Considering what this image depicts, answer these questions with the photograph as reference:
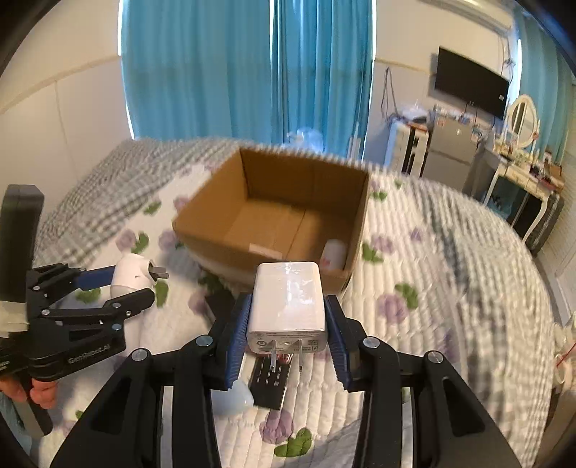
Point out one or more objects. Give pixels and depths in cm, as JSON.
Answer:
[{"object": "open brown cardboard box", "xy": [281, 212], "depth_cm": 39.5}, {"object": "small white cylindrical container", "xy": [335, 254], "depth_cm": 30.4}, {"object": "quilted floral bedspread", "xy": [432, 288], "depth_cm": 24.7}]

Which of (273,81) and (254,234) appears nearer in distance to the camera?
(254,234)

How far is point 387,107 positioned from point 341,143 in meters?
0.617

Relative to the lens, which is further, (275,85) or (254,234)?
(275,85)

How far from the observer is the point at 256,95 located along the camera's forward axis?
1612 millimetres

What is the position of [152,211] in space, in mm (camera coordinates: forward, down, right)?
(372, -60, -263)

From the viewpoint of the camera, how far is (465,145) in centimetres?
114.6

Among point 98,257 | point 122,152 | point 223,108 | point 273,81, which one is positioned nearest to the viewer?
point 98,257

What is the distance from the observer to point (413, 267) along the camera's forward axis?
0.959ft

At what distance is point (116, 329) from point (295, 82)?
2325mm

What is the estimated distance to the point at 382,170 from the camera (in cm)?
48.7

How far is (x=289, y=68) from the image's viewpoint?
168.4 cm

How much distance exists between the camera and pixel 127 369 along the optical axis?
2.00 inches

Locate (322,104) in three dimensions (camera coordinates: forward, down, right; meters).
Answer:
(1.838, -1.326, 0.332)

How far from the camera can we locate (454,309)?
200 mm

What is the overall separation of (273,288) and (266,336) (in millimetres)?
28

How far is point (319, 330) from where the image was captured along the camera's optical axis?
0.094 metres

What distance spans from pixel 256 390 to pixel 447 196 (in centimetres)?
53.4
